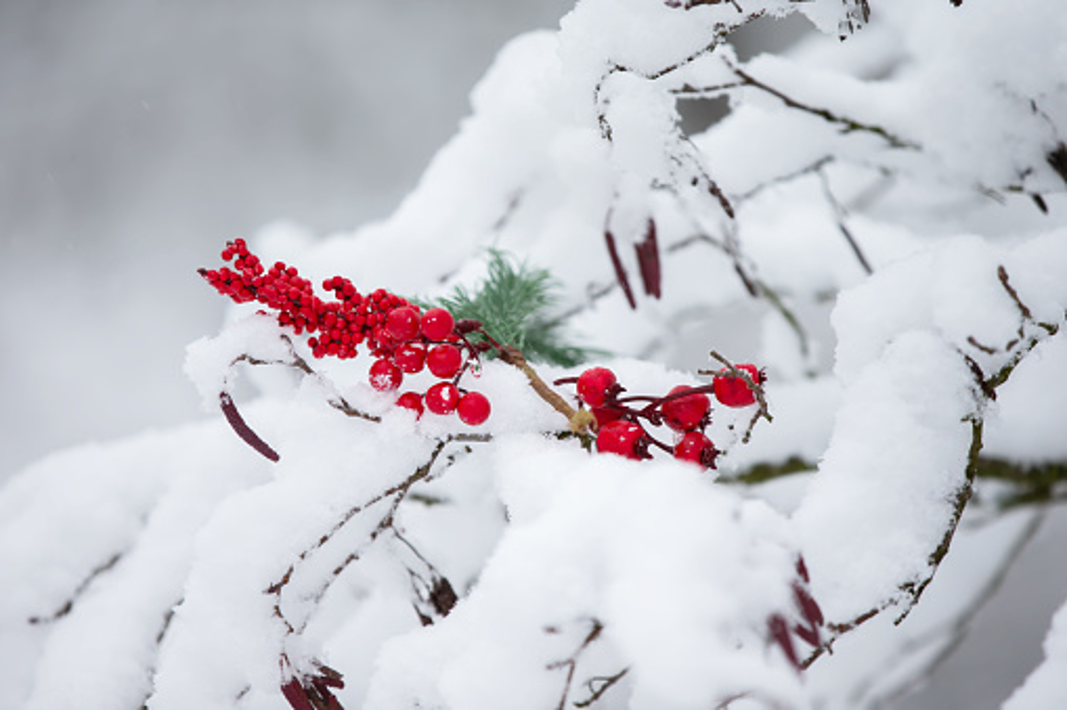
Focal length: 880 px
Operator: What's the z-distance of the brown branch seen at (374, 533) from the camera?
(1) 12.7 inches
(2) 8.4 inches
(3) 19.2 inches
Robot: 1
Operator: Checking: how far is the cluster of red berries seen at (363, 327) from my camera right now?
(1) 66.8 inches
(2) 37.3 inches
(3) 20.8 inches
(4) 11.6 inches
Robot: 4
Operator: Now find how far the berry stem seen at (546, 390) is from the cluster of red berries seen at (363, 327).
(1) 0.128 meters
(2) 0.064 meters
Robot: 2
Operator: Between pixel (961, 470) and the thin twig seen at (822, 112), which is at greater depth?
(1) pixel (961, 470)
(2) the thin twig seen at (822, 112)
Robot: 2
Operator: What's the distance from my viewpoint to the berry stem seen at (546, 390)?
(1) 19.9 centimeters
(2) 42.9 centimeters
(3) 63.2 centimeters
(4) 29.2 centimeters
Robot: 4
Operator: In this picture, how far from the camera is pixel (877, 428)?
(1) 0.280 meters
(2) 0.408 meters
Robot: 1
